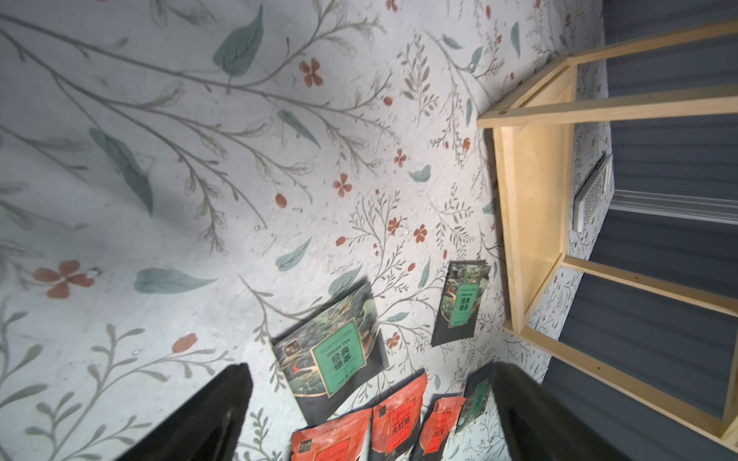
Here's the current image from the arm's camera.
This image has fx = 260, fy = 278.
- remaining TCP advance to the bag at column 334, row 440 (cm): 5.4
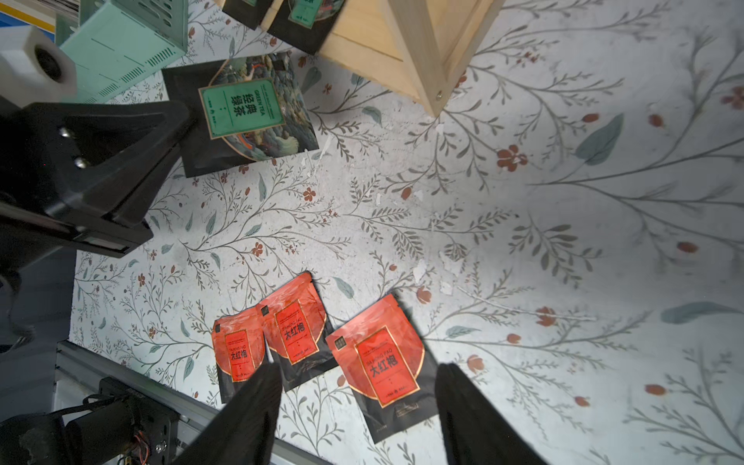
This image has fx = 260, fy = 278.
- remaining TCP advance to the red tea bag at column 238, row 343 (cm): 14.4
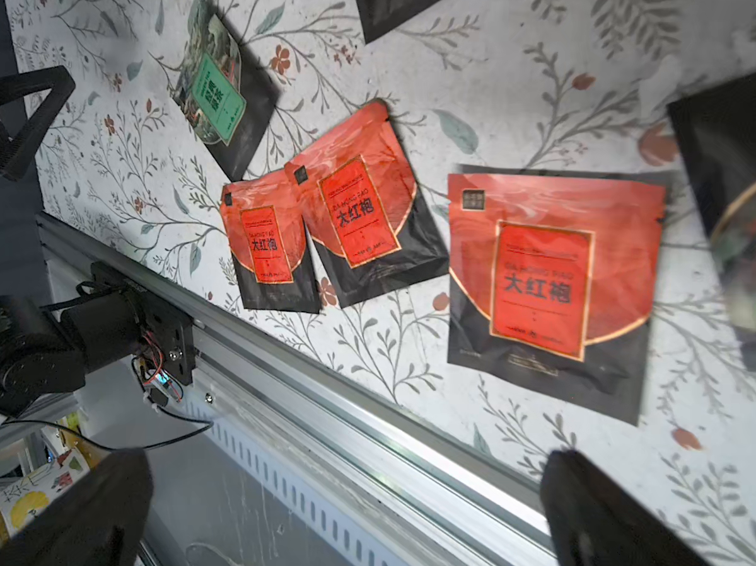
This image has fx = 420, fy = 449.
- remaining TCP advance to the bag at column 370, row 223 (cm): 13.8
